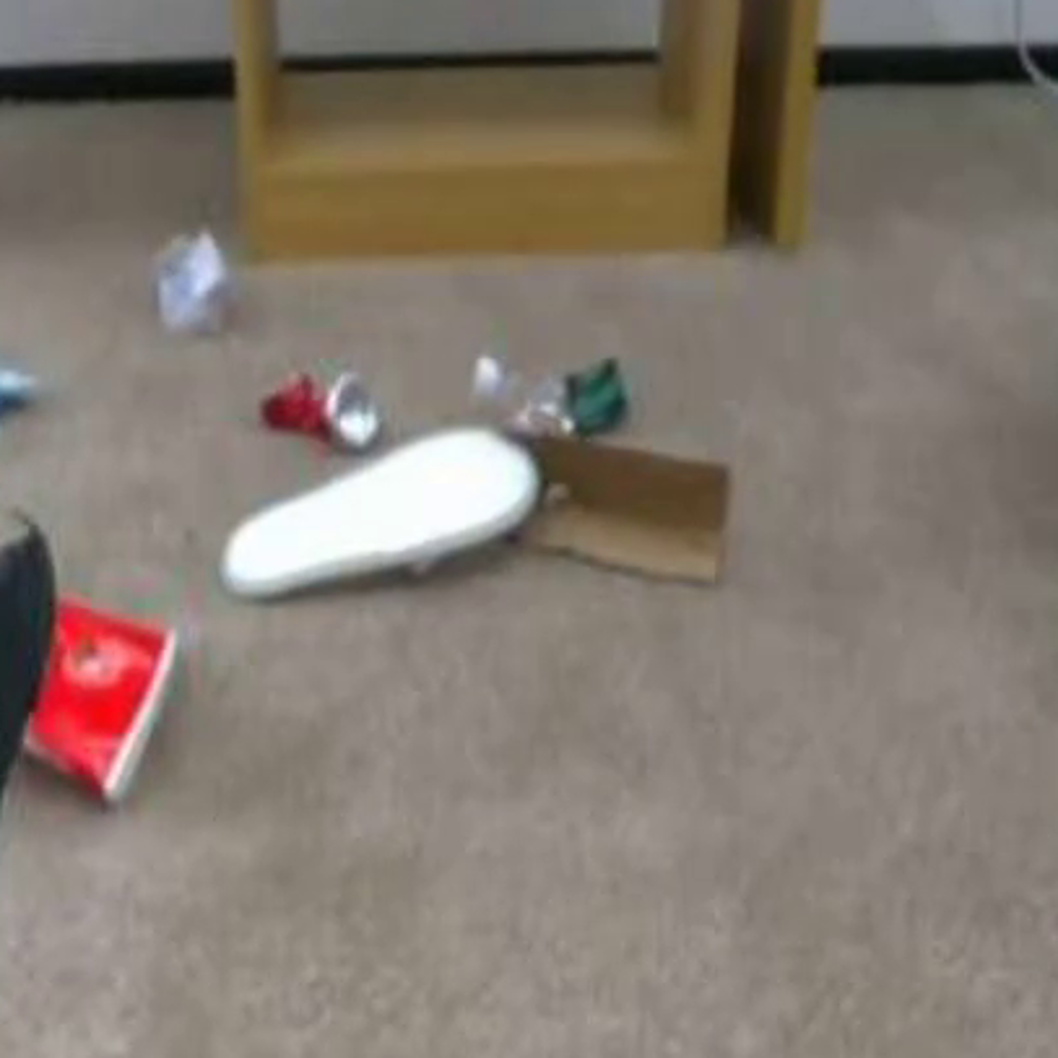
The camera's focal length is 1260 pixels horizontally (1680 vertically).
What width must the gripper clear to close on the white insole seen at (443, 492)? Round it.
8 cm
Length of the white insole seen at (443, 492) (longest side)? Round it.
26 cm
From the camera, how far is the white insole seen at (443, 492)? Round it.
100 cm
